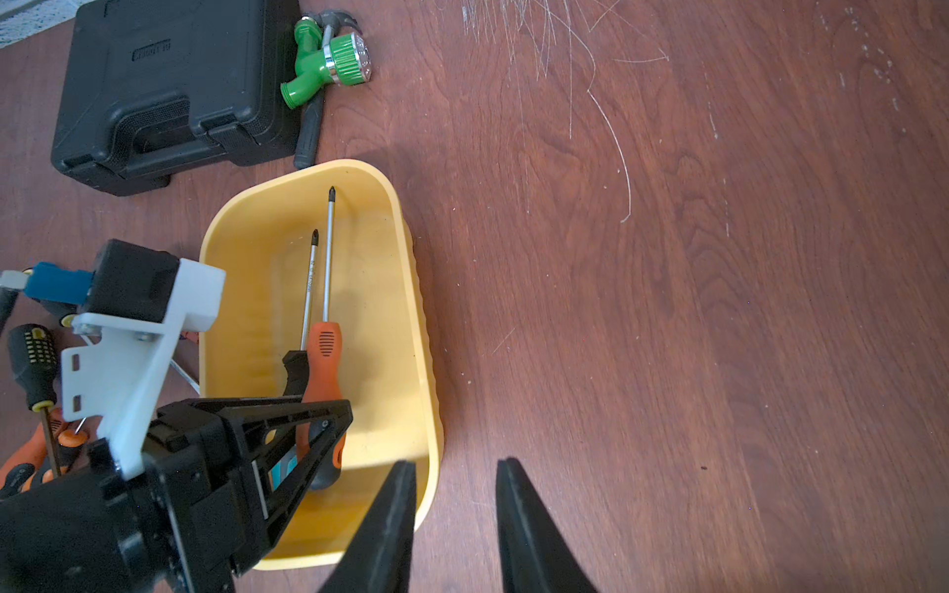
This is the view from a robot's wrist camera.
### Would a small pan to the right move the black-and-teal screwdriver @ (295, 369) closer to the edge of the picture?
yes

### Would shifting the gripper slightly rightward, as seen by the camera, bring it nearer to the orange-handled screwdriver @ (324, 359)?
no

